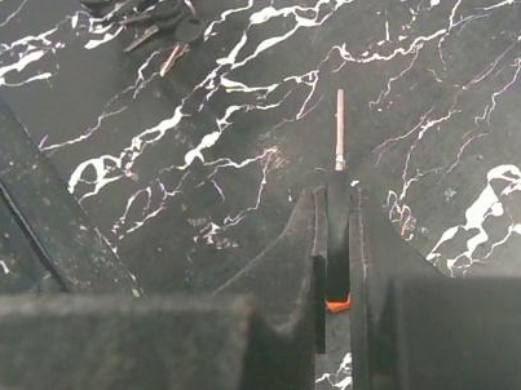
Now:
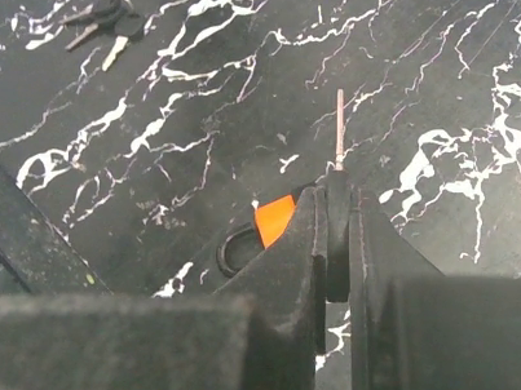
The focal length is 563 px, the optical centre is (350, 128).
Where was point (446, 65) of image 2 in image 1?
[520, 94]
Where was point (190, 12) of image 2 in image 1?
[252, 20]
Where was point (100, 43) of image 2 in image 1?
[159, 47]
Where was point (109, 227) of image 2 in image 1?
[158, 242]
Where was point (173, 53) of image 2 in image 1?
[233, 62]
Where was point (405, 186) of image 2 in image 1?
[471, 224]
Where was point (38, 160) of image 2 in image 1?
[90, 166]
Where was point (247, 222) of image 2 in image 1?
hidden
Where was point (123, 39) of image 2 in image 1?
[183, 44]
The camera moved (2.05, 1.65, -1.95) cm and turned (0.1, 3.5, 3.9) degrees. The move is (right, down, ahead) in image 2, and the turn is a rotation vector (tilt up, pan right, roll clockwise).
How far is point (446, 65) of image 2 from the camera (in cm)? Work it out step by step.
Match in image 1: (520, 94)
Lens distortion: small
Corrected for the turn = (520, 94) rotated by (-0.1, -3.5, -3.9) degrees = (481, 85)
Shift in x = 481 - 446 = 35 px
Pixels from centre = 481 - 350 = 131 px
Depth = (focal length * move right - pixels from centre * move ahead) / shift = (563 * 2.05 - 131 * (-1.95)) / 35 = (1154.15 - (-255.45)) / 35 = 1409.6 / 35 = 40.3 cm
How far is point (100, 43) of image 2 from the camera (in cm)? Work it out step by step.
Match in image 1: (159, 47)
Lens distortion: small
Corrected for the turn = (159, 47) rotated by (-0.1, -3.5, -3.9) degrees = (115, 61)
Shift in y = 61 - 43 = 18 px
Pixels from centre = 61 - 128 = -67 px
Depth = (focal length * move down - pixels from centre * move ahead) / shift = (563 * 1.65 - (-67) * (-1.95)) / 18 = (928.95 - 130.65) / 18 = 798.3 / 18 = 44.3 cm
